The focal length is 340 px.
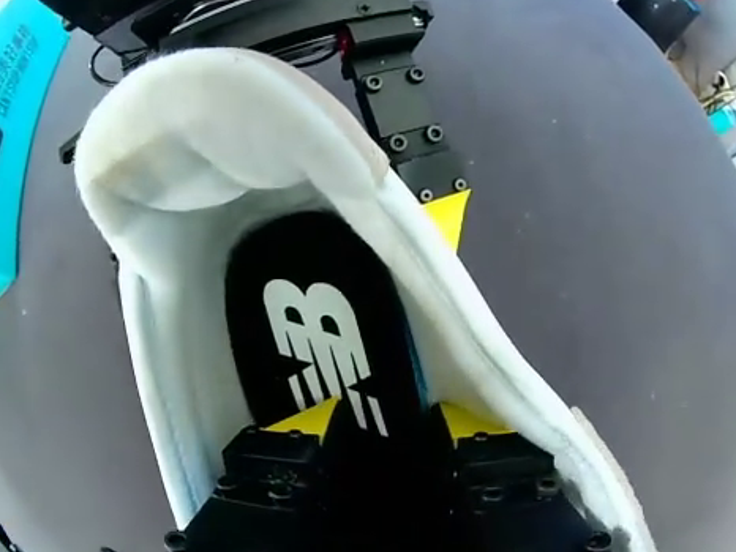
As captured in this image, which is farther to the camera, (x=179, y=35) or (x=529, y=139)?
(x=529, y=139)

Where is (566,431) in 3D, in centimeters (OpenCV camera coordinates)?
(5.0, 4.0, 6.7)

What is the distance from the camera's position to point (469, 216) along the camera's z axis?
15.3cm

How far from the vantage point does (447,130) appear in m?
0.163

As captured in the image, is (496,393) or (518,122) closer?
(496,393)

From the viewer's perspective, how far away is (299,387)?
0.107m

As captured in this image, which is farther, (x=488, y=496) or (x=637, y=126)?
(x=637, y=126)

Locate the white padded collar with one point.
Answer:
[188,188]

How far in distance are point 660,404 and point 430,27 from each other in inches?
11.31

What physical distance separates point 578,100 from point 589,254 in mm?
113

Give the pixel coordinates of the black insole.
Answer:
[322, 338]

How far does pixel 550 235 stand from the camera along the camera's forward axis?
0.151 metres

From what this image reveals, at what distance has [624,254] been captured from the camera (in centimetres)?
14.8

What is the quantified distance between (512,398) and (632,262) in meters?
0.139

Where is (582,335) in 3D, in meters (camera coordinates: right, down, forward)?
(0.106, 0.030, 0.141)

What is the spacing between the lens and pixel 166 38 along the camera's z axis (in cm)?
6.6

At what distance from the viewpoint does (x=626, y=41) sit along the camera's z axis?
18.9 cm

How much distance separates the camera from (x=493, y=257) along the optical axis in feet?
0.488

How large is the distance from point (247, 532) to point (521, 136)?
0.675 ft
